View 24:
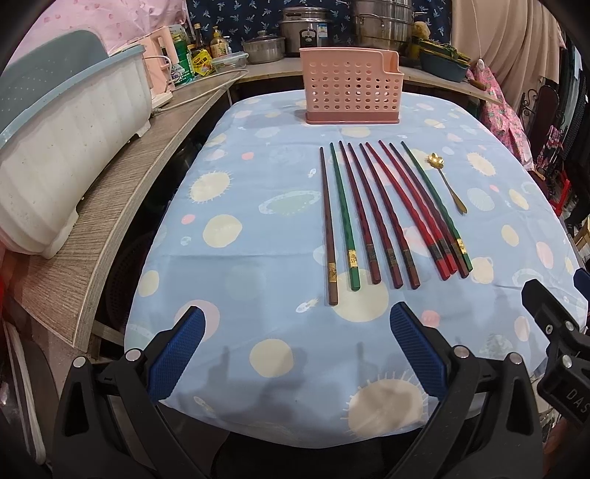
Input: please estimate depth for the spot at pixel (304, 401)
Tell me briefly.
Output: The depth is 14.1 cm.
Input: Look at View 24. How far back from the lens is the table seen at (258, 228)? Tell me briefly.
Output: Around 24.8 cm.
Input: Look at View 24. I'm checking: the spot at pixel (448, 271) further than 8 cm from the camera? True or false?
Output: true
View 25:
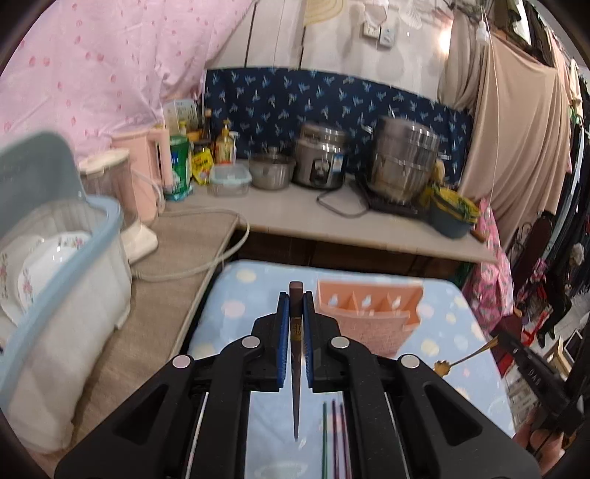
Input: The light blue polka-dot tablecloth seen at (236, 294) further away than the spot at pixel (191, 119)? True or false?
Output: false
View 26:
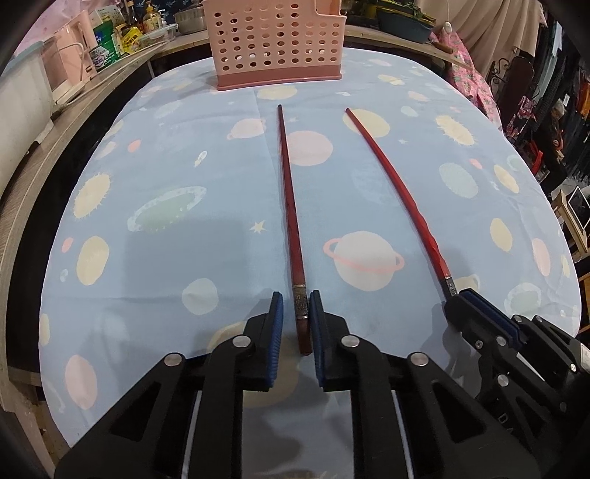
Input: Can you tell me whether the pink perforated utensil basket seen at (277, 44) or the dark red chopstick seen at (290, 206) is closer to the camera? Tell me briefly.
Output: The dark red chopstick is closer.
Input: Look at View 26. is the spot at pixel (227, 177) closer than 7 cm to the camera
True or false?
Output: false
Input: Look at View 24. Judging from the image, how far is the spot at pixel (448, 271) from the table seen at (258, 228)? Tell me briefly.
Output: About 20.7 cm.
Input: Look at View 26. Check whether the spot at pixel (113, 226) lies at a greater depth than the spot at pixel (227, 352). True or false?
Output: true
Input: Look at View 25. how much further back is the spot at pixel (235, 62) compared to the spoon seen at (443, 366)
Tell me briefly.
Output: The spot at pixel (235, 62) is farther by 55.8 cm.
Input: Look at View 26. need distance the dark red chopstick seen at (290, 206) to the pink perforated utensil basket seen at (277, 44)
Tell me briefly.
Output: The distance is about 23.7 cm.
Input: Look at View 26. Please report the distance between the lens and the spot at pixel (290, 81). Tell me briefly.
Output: 25.9 cm.
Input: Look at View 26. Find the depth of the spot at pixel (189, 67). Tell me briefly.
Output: The depth is 34.5 cm.
